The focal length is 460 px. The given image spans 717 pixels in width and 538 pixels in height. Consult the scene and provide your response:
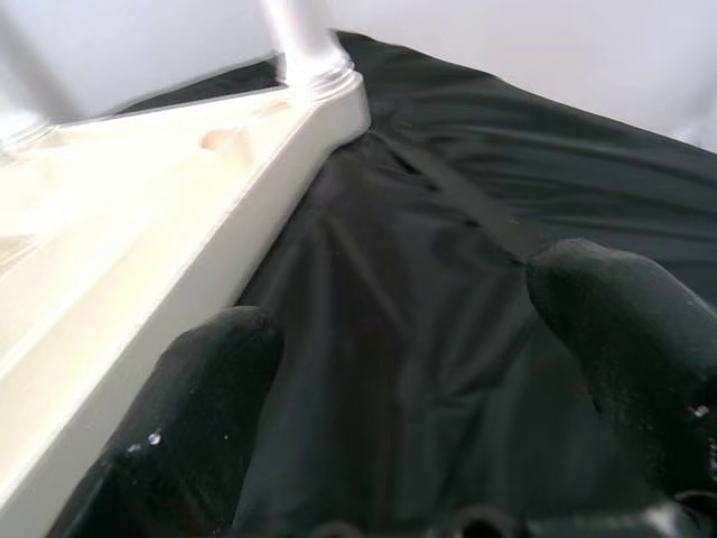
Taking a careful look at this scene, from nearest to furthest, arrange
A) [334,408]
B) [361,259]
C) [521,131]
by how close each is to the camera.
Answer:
1. [334,408]
2. [361,259]
3. [521,131]

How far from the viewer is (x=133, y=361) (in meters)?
0.155

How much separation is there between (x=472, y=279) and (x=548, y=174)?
9.9 cm

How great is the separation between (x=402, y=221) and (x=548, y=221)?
0.066 m

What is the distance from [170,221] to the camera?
20.3cm

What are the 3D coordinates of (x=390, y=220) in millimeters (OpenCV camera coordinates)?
(15, -21, 219)

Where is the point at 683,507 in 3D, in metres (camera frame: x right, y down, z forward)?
(0.042, 0.032, 0.060)

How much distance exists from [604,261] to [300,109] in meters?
0.217

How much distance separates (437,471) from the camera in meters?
0.125

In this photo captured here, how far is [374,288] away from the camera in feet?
0.601

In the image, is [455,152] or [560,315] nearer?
[560,315]

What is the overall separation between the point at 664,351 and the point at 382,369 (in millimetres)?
100

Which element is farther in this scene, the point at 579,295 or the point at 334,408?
the point at 334,408

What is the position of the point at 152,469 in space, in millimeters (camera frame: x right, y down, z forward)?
(-26, 26, 57)

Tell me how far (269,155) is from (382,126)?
0.102 m

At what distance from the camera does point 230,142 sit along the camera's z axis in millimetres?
260

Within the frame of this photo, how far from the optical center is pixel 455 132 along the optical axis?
11.53 inches

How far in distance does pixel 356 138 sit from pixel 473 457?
0.698 feet

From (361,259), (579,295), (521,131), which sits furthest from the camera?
(521,131)

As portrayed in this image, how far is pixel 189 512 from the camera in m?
0.061

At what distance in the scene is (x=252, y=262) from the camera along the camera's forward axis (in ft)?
0.682

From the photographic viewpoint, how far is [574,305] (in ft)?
0.276
